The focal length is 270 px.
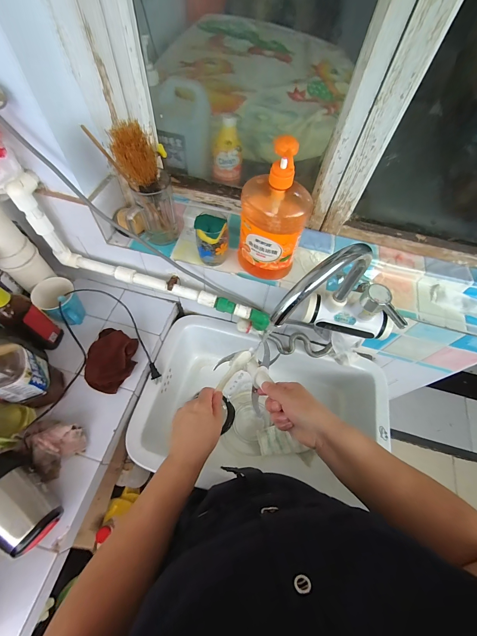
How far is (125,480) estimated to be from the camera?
870 millimetres

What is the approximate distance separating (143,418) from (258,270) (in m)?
0.434

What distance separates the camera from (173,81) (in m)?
0.541

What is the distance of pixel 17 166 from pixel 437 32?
638 millimetres

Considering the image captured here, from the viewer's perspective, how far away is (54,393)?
571mm

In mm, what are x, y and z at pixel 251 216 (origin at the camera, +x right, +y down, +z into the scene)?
(22, -170, 451)

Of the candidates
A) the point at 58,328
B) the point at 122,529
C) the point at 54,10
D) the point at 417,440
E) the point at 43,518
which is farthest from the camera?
the point at 417,440

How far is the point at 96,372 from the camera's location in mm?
611

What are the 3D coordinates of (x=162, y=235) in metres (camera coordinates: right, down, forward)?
(-0.168, -0.183, 0.596)

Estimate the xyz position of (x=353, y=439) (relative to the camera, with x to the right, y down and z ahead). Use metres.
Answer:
(0.145, 0.152, 0.340)

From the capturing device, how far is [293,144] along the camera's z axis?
14.30 inches

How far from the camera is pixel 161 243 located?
0.600 metres

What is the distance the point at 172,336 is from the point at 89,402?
24.7 cm

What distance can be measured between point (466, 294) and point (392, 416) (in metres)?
0.946

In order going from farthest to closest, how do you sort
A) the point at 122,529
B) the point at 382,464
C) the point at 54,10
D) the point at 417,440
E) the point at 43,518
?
the point at 417,440 > the point at 43,518 > the point at 54,10 > the point at 382,464 > the point at 122,529

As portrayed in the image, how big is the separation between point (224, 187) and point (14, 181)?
15.28 inches

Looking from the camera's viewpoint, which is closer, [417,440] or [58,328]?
[58,328]

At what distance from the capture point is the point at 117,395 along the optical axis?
62.0 cm

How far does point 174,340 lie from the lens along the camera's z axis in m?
0.739

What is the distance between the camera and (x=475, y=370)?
1.495 m

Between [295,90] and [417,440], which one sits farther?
[417,440]

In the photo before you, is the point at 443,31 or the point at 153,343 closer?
the point at 443,31

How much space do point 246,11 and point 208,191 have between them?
146.9 cm
